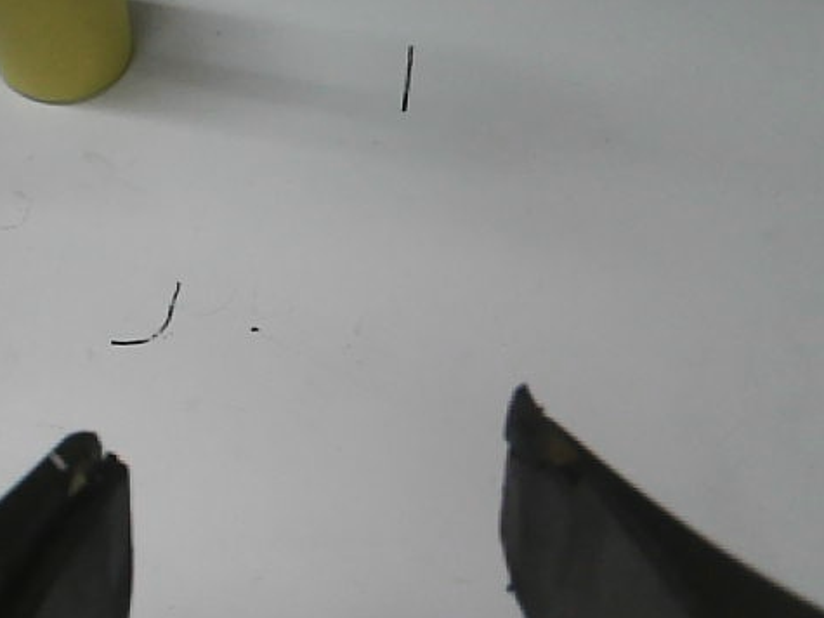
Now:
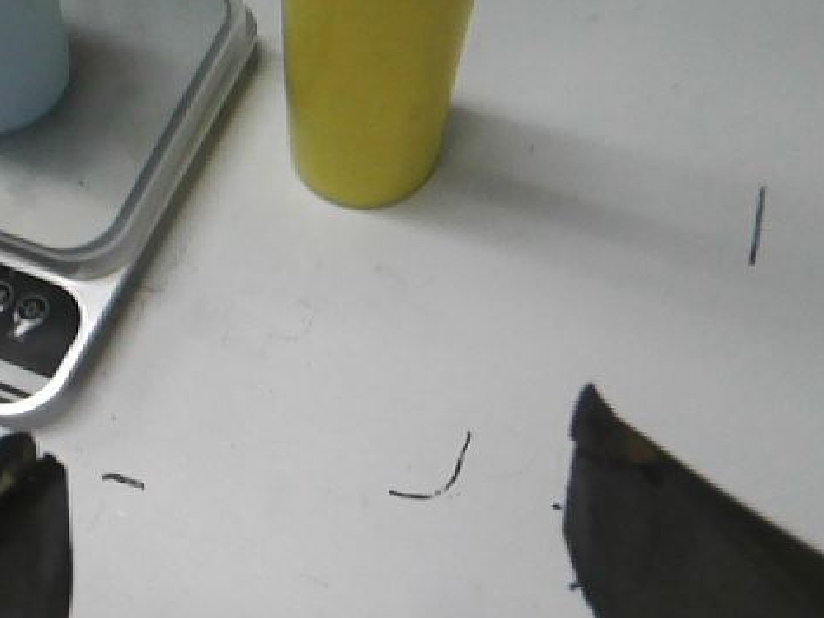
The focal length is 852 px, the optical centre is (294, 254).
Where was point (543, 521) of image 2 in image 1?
[244, 343]
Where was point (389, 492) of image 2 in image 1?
[111, 342]
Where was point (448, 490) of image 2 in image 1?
[163, 332]
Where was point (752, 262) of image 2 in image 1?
[404, 108]
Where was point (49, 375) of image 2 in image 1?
out of view
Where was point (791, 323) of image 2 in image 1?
[437, 156]
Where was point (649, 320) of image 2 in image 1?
[324, 168]
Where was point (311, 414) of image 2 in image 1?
[36, 289]
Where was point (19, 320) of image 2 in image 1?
out of view
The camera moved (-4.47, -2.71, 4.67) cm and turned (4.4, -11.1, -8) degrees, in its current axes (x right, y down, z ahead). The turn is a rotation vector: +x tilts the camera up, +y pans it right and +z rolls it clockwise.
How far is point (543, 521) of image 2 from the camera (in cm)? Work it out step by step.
In image 1: (244, 343)
Lens distortion: small
With the camera's turn undone = (244, 343) rotated by (-4.4, 11.1, 8) degrees = (393, 414)
Shift in x = 393 - 543 = -150 px
Pixels from centre = 393 - 294 = 99 px
Depth = (focal length × move right - pixels from centre × move ahead) / shift = (852 × (-4.47) - 99 × 4.67) / (-150) = (-3808.44 - 462.33) / (-150) = -4270.77 / (-150) = 28.5 cm
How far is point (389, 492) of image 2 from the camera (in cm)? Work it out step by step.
In image 1: (111, 342)
Lens distortion: small
With the camera's turn undone = (111, 342) rotated by (-4.4, 11.1, 8) degrees = (263, 391)
Shift in x = 263 - 389 = -126 px
Pixels from centre = 263 - 294 = -31 px
Depth = (focal length × move right - pixels from centre × move ahead) / shift = (852 × (-4.47) - (-31) × 4.67) / (-126) = (-3808.44 - (-144.77)) / (-126) = -3663.67 / (-126) = 29.1 cm
